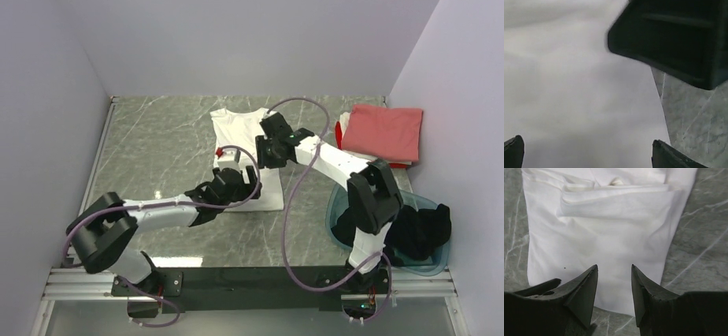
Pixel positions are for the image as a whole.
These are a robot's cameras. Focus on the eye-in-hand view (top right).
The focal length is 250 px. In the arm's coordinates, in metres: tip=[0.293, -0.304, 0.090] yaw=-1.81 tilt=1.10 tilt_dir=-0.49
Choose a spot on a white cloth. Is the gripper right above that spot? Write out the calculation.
White cloth: pixel (521, 88)
Where the gripper would land: (550, 148)
Offset right in the picture ~ -0.028 m
Offset up in the picture ~ 0.049 m
Picture right, in the arm's axes = (cos(yaw), sin(yaw)) = (cos(-1.81), sin(-1.81)) = (-0.237, -0.972)
Picture up, in the arm's axes = (-sin(yaw), cos(yaw)) = (0.972, -0.237)
Move = offset right * picture right + offset up * picture up = -0.028 * (-0.237, -0.972) + 0.049 * (0.972, -0.237) = (0.054, 0.016) m
Target = tip + move = (0.293, -0.304) + (0.054, 0.016) = (0.347, -0.288) m
Distance to move = sqrt(0.054**2 + 0.016**2) = 0.056 m
Lined up (within 0.02 m)? 0.056 >= 0.02, so no
